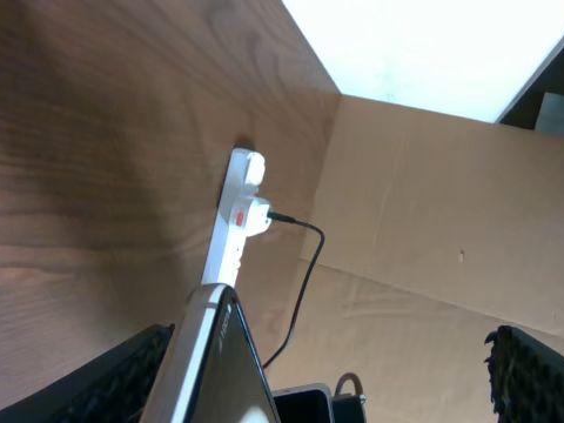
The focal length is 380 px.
> which way does the phone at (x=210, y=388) move in the image to get to the white adapter, up or down?
Up
> Would the fingertips end up beyond the white adapter if the gripper moved forward exactly 80 cm?
Yep
> Looking at the picture, is the phone to the right or to the left of the fingertips?
Left
> which way from the white adapter is the gripper in the image, left or right?
Right
